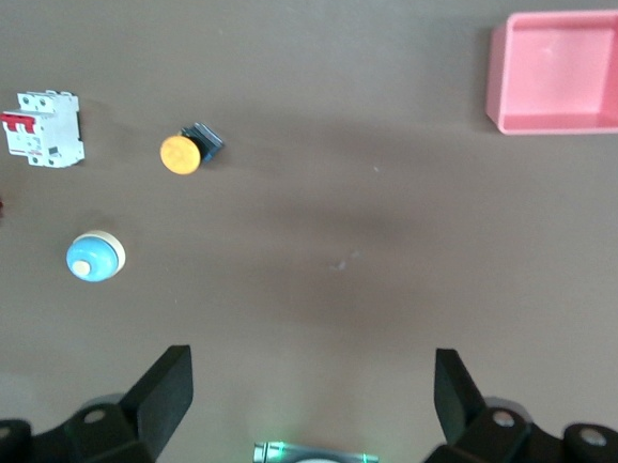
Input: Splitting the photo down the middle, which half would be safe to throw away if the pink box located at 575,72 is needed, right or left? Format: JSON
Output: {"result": "left"}
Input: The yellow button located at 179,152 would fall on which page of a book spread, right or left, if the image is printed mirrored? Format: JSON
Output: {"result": "right"}
